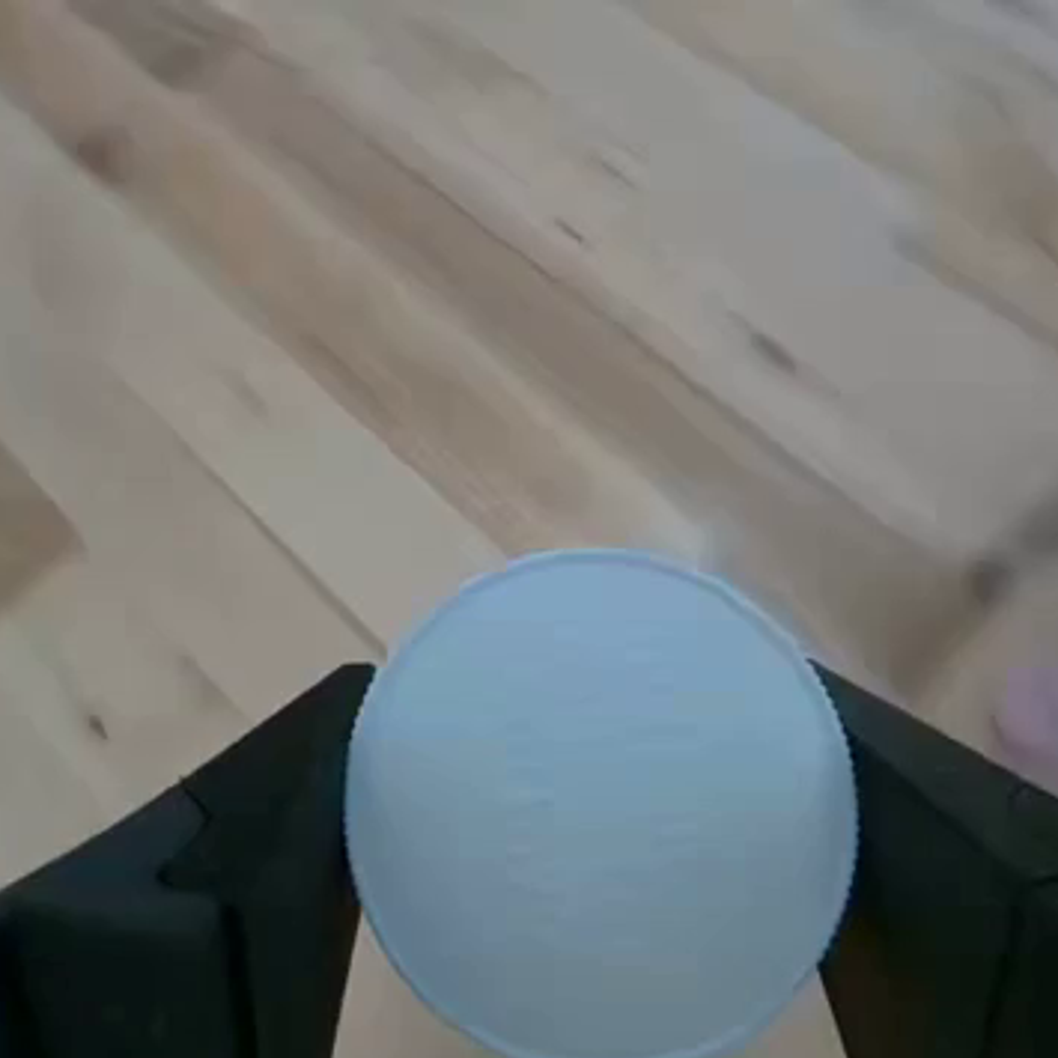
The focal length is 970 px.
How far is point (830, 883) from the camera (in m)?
0.079
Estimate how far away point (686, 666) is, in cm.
8.4
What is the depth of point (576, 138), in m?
0.340
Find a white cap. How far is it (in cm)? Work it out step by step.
Pixel: (600, 791)
Endpoints: (347, 810), (853, 810)
Size in pixels = 853 - 347 = 506 px
Physical size ≈ 4.3 cm
Depth = focal length × physical size / size in pixels = 970 × 4.3 / 506 = 8.2 cm
